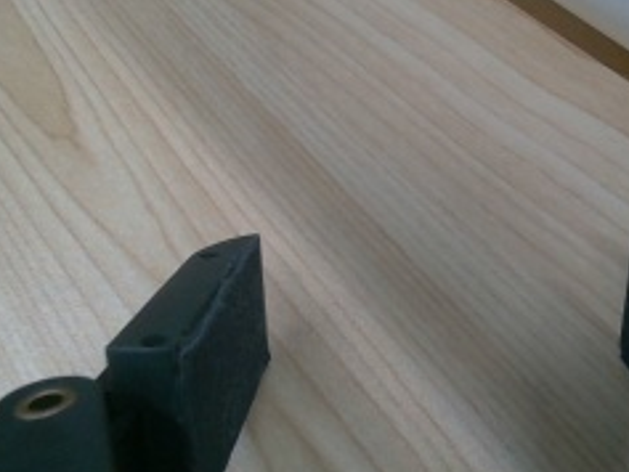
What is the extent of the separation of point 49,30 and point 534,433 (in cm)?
15.2

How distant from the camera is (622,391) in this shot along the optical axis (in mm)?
95

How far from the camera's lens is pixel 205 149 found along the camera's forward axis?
134 millimetres

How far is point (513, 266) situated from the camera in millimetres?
110

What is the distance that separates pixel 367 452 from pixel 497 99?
0.084 meters

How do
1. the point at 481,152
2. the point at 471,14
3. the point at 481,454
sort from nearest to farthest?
the point at 481,454, the point at 481,152, the point at 471,14

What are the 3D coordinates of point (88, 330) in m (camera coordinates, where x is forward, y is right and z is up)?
(0.115, -0.041, -0.018)

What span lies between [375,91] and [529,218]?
0.048m

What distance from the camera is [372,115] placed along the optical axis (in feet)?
0.437

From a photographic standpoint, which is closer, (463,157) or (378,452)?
(378,452)

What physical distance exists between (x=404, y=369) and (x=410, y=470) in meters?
0.017

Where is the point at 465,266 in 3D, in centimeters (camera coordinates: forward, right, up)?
(11.1, 3.0, -0.6)

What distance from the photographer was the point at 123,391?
0.065 meters

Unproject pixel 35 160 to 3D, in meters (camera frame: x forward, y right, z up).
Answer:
(0.138, -0.061, 0.017)

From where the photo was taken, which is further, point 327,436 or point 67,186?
point 67,186

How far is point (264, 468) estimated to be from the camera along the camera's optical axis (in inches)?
3.85

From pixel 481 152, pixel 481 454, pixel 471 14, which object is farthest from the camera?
pixel 471 14

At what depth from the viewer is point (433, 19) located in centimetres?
14.7

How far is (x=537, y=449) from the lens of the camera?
9.2 cm

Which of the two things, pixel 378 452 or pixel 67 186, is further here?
pixel 67 186

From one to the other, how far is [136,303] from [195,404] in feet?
0.180

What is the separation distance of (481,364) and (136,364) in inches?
2.43

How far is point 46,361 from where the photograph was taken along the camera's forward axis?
11.3cm
